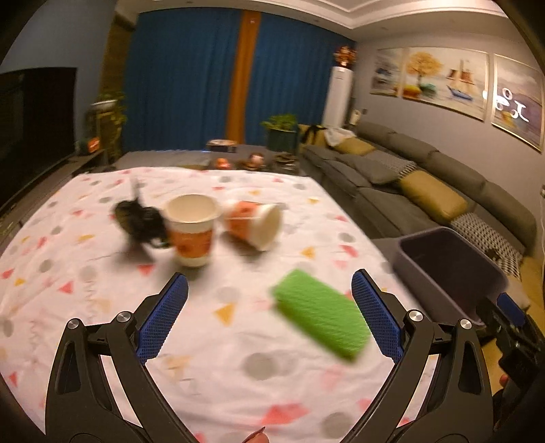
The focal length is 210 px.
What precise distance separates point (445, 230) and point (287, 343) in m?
0.431

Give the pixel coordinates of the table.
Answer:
(85, 290)

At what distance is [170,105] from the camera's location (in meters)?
2.472

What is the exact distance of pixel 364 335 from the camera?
17.5 cm

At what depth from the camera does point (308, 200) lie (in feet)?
1.593

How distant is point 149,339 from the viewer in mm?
61

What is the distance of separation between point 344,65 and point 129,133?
3527 mm

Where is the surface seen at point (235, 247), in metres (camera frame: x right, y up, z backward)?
(-0.051, -0.046, -0.304)

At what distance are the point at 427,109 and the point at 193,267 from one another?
2574 mm

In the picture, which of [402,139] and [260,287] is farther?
[402,139]

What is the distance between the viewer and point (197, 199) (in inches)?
10.06

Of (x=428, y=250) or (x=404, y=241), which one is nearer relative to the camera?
(x=404, y=241)

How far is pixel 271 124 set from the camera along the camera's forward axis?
1296 millimetres

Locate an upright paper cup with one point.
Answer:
(192, 228)

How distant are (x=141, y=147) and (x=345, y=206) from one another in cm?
297.7

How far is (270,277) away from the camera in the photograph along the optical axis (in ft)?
0.863

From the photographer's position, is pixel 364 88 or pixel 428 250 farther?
pixel 364 88

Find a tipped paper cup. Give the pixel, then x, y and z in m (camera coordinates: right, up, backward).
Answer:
[254,223], at (-0.021, -0.010, -0.275)

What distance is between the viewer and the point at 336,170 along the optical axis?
180.1 cm

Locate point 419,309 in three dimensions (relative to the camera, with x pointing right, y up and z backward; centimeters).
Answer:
(22.7, -14.2, -23.2)
